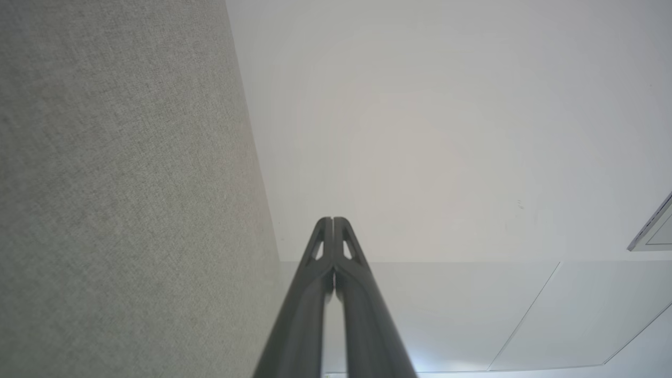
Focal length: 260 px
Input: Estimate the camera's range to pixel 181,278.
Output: roughly 20.1 cm
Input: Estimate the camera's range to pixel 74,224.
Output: roughly 12.5 cm
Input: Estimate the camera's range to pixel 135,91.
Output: roughly 16.0 cm
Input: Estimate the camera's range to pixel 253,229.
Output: roughly 34.9 cm
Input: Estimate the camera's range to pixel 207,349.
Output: roughly 23.4 cm
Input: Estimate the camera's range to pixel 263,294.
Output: roughly 38.5 cm
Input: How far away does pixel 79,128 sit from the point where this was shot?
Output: roughly 12.7 cm
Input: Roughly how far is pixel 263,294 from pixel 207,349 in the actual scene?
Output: roughly 15.1 cm
